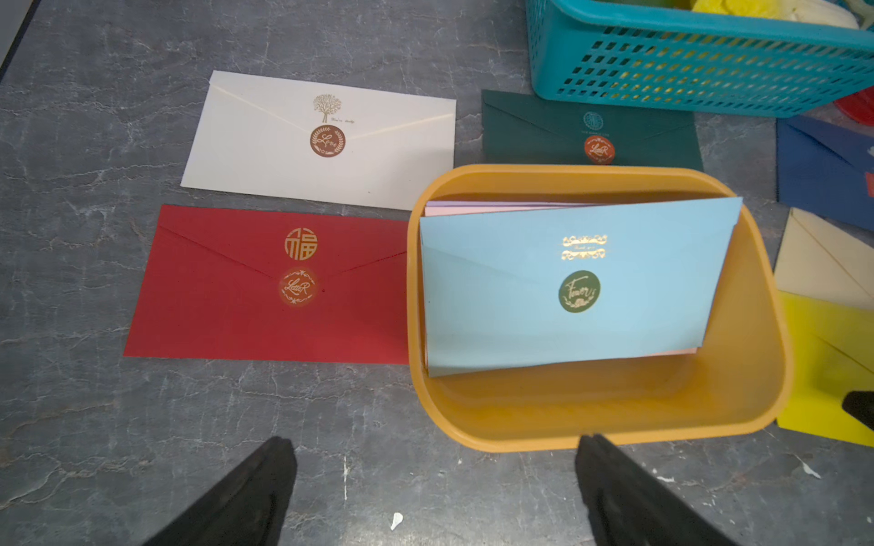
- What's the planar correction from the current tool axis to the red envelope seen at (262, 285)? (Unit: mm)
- Left: 132 mm and down: 25 mm
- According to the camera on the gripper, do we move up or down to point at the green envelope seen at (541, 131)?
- Up
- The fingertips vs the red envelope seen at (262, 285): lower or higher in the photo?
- Lower
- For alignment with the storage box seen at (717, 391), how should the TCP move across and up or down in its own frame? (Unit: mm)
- Right: 204 mm and down: 80 mm
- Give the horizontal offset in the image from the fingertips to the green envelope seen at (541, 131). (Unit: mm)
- Right: 102 mm
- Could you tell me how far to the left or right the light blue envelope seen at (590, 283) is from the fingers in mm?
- Right: 109 mm
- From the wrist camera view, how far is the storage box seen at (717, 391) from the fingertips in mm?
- 239 mm
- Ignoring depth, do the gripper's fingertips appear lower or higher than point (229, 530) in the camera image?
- Higher
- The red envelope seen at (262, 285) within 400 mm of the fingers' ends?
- Yes
